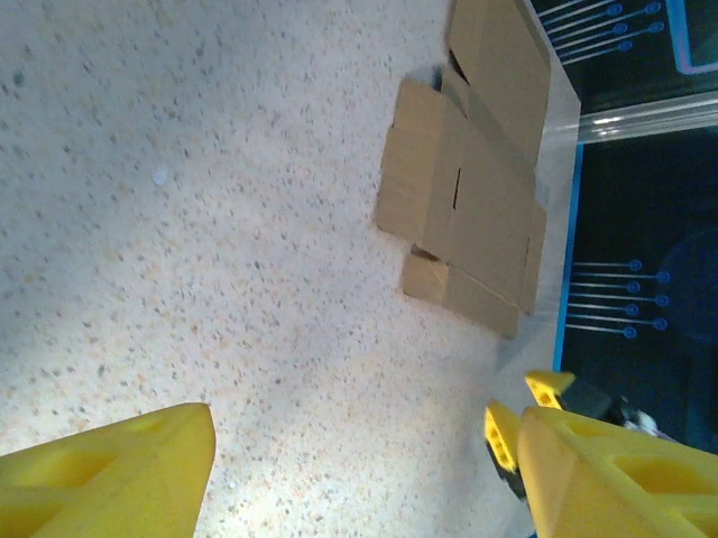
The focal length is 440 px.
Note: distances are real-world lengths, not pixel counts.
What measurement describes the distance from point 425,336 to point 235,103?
0.256 metres

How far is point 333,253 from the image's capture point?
30.7 centimetres

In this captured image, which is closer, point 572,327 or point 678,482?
point 678,482

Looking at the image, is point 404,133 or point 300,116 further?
point 404,133

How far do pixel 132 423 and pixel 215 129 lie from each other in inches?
7.52

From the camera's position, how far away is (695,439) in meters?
0.603

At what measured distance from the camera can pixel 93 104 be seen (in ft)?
0.625

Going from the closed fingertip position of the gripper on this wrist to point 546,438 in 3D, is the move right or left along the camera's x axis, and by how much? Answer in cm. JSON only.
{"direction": "right", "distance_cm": 3.3}

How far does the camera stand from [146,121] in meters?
0.208

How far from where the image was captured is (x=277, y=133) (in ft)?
0.878

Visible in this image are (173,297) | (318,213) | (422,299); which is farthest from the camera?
(422,299)

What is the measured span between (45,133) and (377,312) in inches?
9.40

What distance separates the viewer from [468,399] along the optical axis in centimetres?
46.7

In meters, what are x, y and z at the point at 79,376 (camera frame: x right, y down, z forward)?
(-0.122, 0.047, 0.189)

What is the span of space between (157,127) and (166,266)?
6.8 cm

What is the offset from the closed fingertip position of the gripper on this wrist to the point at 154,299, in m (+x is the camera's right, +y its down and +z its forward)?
(-0.102, -0.019, 0.120)

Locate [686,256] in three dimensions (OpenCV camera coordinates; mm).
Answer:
(503, -19, 664)

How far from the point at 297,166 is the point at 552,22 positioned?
527mm

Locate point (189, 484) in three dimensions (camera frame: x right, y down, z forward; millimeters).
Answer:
(-32, 41, 83)

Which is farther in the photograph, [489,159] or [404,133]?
[489,159]

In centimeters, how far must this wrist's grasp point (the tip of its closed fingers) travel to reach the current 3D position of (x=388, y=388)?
27.4

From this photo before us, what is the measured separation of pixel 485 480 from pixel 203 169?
1.530ft

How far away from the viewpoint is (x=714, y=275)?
63.6 cm

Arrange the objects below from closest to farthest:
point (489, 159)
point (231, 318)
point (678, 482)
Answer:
point (678, 482) < point (231, 318) < point (489, 159)

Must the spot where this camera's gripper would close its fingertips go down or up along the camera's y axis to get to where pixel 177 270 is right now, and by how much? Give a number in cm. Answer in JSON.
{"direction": "up", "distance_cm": 3.3}

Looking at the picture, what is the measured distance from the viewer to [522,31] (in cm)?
51.3

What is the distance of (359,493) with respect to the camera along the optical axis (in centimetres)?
33.5
